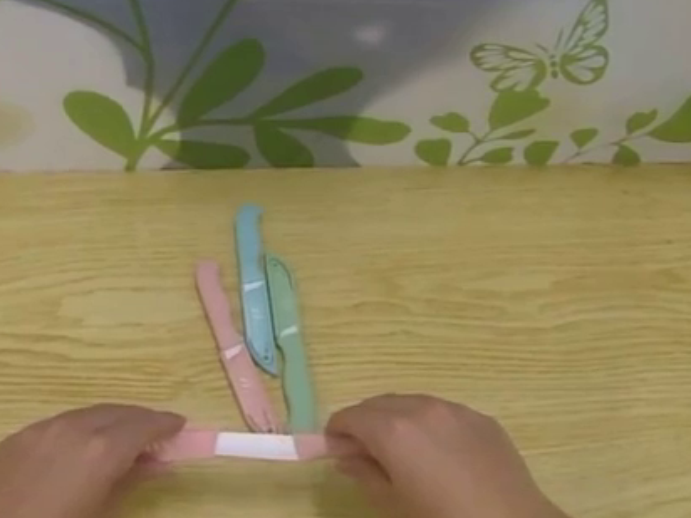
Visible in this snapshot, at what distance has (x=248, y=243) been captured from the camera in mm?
654

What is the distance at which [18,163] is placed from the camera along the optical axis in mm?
681

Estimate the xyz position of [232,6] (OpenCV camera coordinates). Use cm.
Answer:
(-7.8, -19.4, 56.2)

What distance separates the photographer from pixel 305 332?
61.0cm

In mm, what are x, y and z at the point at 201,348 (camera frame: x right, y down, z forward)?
(-99, 67, 587)

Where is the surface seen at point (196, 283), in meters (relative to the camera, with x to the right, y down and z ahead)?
(-0.110, 0.020, 0.625)

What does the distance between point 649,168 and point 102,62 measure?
499 millimetres

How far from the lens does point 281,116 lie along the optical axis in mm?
666

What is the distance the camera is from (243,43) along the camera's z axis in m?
0.60

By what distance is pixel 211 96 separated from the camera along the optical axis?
63.6 cm

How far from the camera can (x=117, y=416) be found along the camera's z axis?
0.44m

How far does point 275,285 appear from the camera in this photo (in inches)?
24.80

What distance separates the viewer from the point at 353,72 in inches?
25.01
